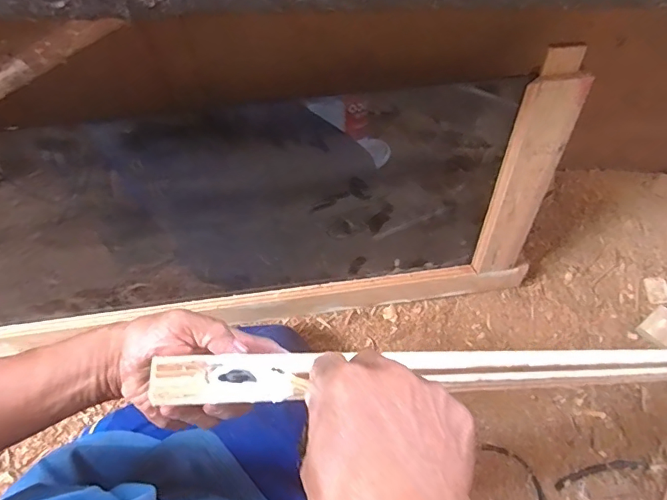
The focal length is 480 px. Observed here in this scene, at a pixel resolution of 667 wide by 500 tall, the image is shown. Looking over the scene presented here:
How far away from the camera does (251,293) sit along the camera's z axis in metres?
0.78

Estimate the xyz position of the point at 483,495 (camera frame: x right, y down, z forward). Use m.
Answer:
(0.228, 0.373, 0.723)

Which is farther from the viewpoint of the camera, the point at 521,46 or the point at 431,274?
the point at 431,274

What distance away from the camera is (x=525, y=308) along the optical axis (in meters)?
0.86

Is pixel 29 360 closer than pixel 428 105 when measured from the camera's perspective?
Yes

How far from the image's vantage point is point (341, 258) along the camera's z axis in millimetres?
738

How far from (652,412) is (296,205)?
2.243ft

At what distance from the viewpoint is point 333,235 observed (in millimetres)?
691

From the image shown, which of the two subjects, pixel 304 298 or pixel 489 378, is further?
pixel 304 298

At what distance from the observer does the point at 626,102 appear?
72.5 centimetres

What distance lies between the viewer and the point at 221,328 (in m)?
0.39

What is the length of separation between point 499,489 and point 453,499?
58.3 centimetres

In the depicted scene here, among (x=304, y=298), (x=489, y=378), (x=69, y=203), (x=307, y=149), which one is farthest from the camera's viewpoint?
(x=69, y=203)

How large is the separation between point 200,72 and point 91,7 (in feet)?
0.83

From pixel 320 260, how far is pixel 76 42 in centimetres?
42.8

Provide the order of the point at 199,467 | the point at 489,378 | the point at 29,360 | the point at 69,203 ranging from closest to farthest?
the point at 29,360
the point at 489,378
the point at 199,467
the point at 69,203

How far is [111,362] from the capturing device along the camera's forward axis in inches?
15.29

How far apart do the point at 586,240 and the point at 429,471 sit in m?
0.80

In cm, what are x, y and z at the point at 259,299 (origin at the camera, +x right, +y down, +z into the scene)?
(-12.0, 8.1, 77.7)

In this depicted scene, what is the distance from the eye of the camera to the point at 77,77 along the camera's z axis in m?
0.53

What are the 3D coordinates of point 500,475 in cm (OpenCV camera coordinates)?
(25.5, 34.5, 72.8)

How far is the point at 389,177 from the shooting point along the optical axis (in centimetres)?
61.7

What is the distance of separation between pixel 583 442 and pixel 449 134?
21.91 inches
